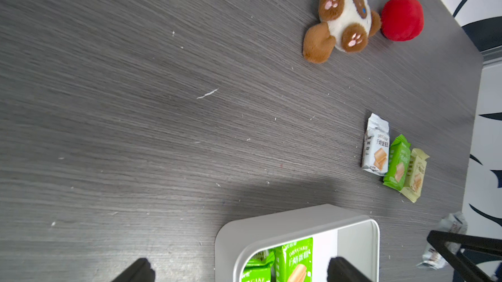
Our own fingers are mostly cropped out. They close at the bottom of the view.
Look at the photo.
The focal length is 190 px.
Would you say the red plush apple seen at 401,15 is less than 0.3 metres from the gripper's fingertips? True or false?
false
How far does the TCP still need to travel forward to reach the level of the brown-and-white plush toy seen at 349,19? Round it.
Approx. 0.20 metres.
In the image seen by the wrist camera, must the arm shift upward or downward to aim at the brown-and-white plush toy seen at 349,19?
Up, in the image.
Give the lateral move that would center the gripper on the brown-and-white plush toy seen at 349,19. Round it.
I'd say 0.13 metres right.
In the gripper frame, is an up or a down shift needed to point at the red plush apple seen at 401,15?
You'd move up.
